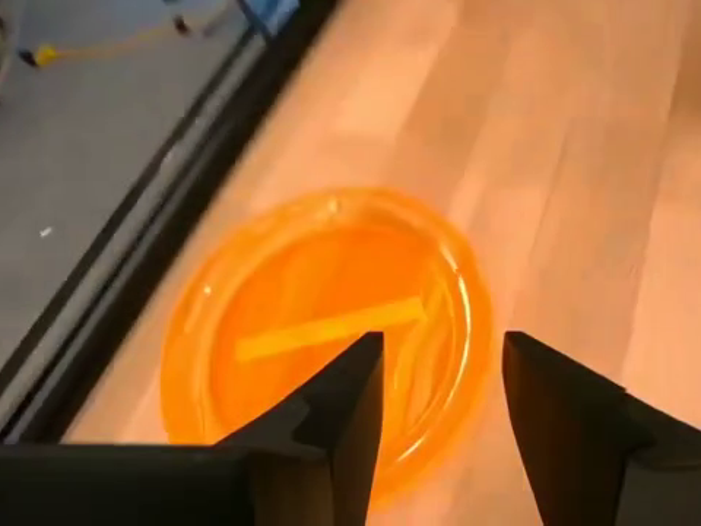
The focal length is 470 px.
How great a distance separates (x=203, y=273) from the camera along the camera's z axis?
267 mm

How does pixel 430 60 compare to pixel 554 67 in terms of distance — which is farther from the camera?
pixel 430 60

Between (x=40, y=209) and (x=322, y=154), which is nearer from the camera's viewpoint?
(x=322, y=154)

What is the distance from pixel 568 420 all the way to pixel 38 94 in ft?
9.023

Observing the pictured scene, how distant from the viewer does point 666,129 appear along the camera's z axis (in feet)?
0.721

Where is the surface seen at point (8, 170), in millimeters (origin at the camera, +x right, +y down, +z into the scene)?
(-1359, -370, 2025)

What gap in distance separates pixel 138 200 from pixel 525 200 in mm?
237

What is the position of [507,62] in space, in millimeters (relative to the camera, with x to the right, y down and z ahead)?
(96, -122, 279)

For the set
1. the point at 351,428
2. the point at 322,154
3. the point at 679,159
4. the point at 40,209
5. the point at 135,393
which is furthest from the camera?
the point at 40,209

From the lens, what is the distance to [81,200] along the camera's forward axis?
1.763m

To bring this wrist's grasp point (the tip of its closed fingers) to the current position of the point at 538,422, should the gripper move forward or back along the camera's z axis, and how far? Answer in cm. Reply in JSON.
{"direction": "back", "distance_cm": 2.7}

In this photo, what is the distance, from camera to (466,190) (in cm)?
24.2

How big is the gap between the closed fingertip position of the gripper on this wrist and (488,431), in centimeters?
9.3

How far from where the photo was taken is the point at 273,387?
224mm

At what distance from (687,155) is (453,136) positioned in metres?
0.117

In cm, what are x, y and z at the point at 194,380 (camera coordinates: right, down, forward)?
(-7.4, 5.7, 23.6)

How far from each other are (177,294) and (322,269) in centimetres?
8.6

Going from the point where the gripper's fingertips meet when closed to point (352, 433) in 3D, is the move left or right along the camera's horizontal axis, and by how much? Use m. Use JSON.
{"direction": "left", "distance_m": 0.021}

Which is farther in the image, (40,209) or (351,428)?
(40,209)

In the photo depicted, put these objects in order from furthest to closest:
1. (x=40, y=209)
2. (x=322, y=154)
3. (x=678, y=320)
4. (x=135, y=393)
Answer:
1. (x=40, y=209)
2. (x=322, y=154)
3. (x=135, y=393)
4. (x=678, y=320)

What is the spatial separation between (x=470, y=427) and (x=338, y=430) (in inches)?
5.51

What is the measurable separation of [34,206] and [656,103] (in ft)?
6.807

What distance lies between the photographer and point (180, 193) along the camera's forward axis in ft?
0.985

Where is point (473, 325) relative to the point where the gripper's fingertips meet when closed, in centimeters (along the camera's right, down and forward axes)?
(3.4, 0.7, 9.8)

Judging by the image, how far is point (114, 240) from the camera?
0.301m

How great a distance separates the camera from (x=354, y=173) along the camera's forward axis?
0.900 ft

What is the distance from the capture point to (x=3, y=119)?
7.407 feet
